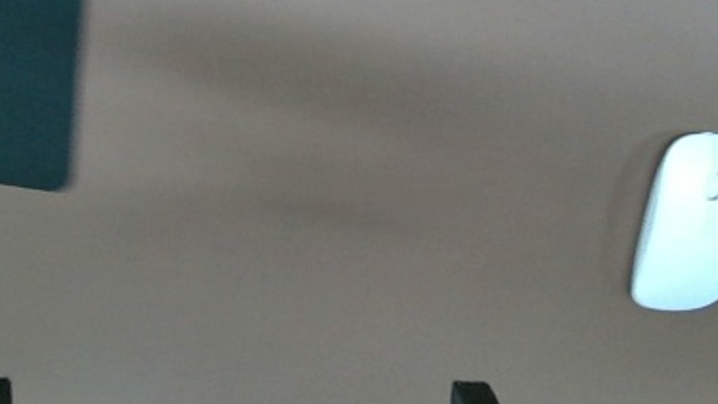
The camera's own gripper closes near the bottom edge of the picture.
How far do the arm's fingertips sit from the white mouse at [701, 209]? 35.2 centimetres
